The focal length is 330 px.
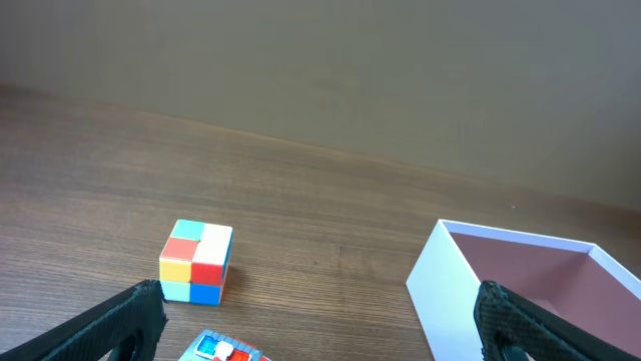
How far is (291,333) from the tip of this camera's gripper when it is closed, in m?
0.204

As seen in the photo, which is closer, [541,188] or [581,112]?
[581,112]

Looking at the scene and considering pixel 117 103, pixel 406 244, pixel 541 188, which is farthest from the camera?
pixel 541 188

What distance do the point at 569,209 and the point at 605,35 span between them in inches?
12.79

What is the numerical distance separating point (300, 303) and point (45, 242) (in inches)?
9.46

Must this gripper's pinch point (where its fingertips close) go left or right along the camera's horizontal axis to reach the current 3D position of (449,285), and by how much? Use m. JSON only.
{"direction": "right", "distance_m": 0.111}

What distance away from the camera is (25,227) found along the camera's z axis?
303mm

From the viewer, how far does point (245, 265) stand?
0.328 meters

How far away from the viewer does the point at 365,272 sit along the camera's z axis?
361 mm

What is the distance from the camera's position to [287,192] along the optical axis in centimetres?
46.4

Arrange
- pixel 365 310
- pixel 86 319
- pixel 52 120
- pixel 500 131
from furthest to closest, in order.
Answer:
pixel 500 131, pixel 52 120, pixel 365 310, pixel 86 319

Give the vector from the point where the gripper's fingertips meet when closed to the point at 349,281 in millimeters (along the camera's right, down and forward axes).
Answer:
(30, 71, 248)

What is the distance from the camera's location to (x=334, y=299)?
1.040 ft

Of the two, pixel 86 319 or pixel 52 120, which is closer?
pixel 86 319

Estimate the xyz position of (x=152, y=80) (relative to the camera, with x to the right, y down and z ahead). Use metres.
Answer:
(-0.289, -0.173, 0.553)

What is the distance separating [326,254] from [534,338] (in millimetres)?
307

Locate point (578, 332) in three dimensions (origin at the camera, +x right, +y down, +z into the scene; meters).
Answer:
(0.051, 0.030, 0.064)

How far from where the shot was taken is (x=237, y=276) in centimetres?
31.3

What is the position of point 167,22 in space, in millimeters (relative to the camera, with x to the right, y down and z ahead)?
(-241, -250, 506)

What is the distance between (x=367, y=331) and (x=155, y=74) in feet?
1.702

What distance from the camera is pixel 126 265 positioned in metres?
0.293

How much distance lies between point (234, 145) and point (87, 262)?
296 mm

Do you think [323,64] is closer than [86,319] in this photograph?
No

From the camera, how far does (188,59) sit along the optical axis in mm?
537

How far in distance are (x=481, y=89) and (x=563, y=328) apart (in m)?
0.595

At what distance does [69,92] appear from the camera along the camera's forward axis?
21.96 inches

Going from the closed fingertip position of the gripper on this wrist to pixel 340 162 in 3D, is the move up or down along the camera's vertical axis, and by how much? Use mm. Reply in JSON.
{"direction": "up", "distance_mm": 67}
